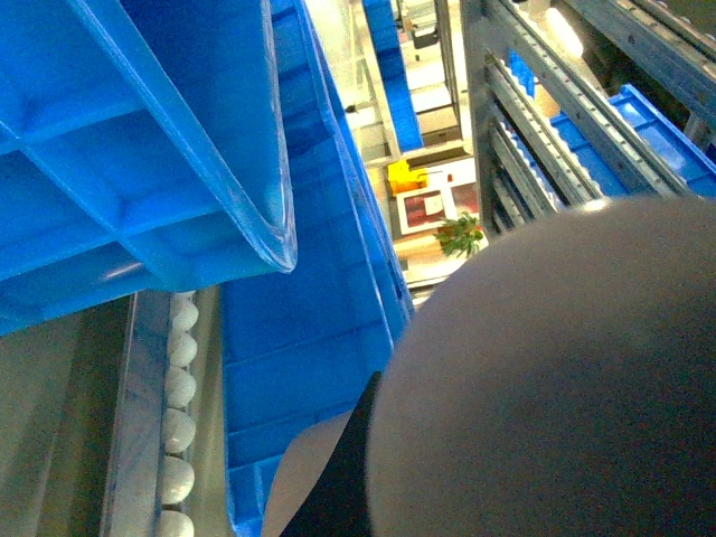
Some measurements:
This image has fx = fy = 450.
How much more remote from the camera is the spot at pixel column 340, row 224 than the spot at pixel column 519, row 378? About 40.7cm
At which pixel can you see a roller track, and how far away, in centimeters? column 177, row 425, 33.0cm
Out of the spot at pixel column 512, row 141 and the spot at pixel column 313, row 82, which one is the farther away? The spot at pixel column 512, row 141
